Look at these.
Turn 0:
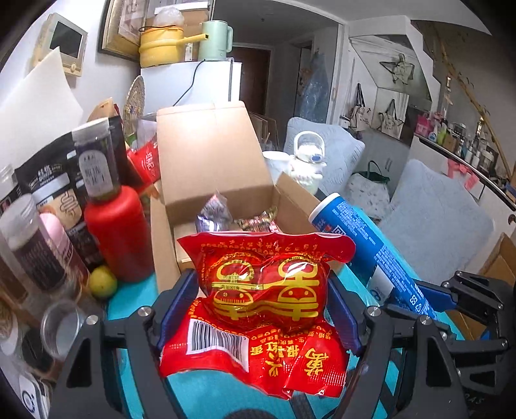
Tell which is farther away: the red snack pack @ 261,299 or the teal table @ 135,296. teal table
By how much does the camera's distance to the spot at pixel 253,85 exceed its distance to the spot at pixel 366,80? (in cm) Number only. 167.3
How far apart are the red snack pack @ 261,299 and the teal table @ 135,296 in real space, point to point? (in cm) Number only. 30.2
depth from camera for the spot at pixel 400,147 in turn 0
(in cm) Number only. 161.2
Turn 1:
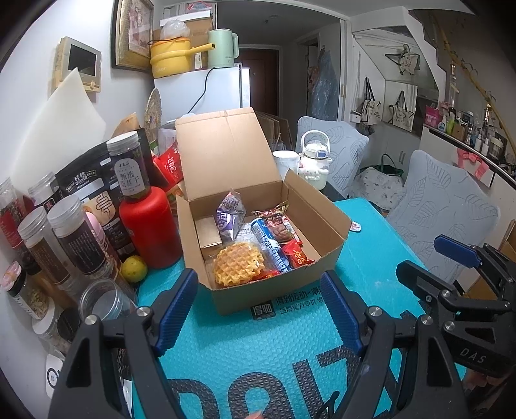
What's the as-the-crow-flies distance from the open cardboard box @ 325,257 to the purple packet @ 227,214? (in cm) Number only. 20.8
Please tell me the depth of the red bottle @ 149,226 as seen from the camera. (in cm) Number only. 31.1
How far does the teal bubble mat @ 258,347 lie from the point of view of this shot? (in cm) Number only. 25.4
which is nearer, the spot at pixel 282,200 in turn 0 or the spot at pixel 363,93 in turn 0 spot at pixel 282,200 in turn 0
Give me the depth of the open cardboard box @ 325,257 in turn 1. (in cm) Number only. 30.1
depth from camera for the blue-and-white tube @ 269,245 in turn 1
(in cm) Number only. 36.1
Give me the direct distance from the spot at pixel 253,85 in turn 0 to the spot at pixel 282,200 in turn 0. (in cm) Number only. 374.3
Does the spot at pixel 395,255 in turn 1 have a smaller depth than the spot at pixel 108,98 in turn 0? Yes.
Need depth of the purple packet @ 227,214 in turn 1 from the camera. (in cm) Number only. 39.5
